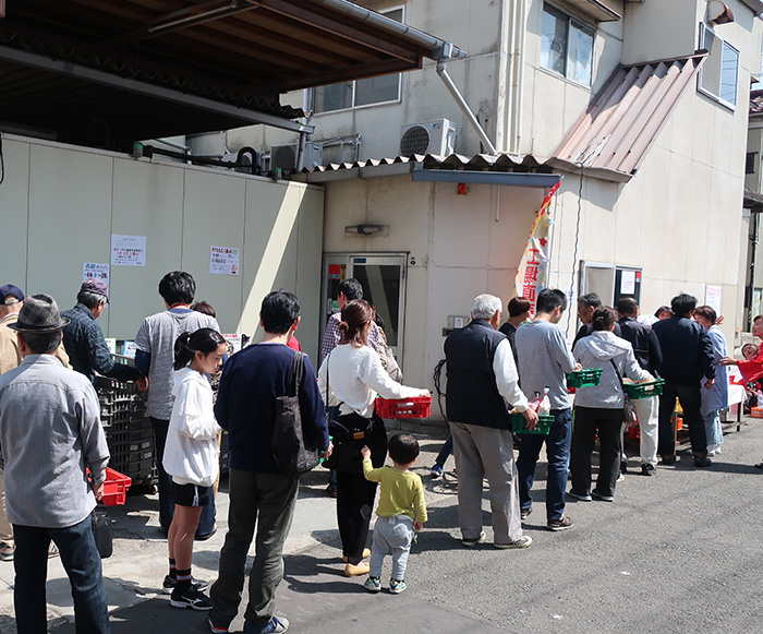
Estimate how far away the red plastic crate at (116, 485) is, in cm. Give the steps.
Edge pixels: (114, 469), (108, 507)
Real span ≈ 24.0 cm
Span in the image = √((114 − 108)² + (507 − 469)²) = 38 px
Focal length ≈ 720 px
Distance from the camera = focal length × real span ÷ span in the image = 720 × 24.0 ÷ 38 = 454.7 cm
